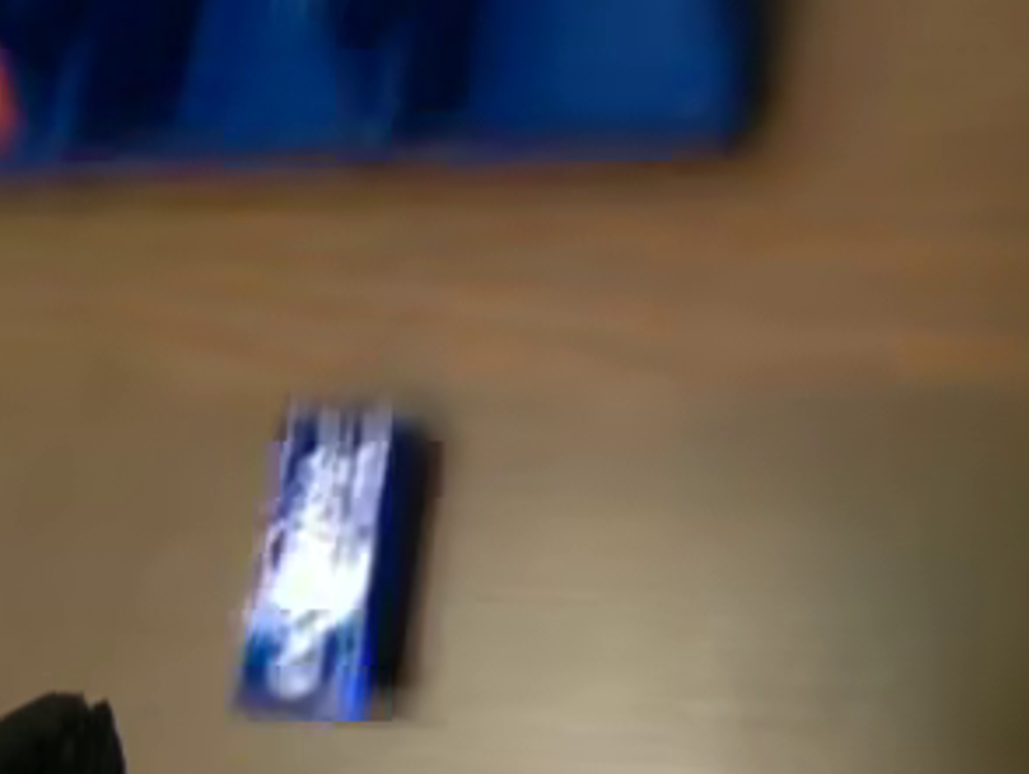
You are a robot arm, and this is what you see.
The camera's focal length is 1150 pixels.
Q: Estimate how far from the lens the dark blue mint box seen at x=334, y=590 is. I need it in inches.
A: 11.1 in
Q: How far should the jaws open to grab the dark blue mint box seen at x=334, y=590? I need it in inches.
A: 1.5 in
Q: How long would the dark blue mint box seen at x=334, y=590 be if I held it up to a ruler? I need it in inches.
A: 3.0 in
